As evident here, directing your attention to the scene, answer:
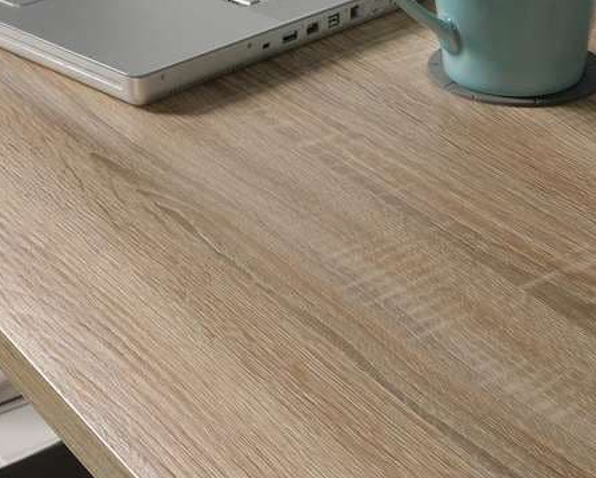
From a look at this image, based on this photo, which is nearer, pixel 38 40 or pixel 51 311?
pixel 51 311

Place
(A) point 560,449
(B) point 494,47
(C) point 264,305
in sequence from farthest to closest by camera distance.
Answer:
(B) point 494,47 > (C) point 264,305 > (A) point 560,449

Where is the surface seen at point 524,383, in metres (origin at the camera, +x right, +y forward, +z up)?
(0.08, 0.48, -0.05)

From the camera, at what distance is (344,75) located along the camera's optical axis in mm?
725

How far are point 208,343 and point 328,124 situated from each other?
198mm

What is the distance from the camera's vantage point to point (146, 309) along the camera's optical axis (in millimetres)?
525

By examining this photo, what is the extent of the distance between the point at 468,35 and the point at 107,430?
1.04ft

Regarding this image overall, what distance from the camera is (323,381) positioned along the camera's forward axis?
482 mm

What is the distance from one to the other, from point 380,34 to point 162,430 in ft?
1.23

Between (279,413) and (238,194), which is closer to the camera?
(279,413)

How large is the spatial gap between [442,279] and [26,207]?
7.5 inches

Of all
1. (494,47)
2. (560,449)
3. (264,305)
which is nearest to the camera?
(560,449)

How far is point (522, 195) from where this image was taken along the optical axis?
0.60 metres

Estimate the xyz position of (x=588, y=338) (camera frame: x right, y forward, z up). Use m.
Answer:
(0.11, 0.50, -0.04)

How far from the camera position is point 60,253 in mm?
564

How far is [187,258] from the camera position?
56cm

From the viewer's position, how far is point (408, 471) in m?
0.44

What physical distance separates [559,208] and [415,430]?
6.8 inches

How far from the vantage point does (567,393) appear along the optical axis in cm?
47

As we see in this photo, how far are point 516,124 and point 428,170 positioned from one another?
0.07m

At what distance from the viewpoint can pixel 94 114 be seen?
69 centimetres

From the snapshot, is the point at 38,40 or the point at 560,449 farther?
the point at 38,40

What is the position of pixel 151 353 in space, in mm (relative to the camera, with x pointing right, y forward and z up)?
(-54, 499, -42)
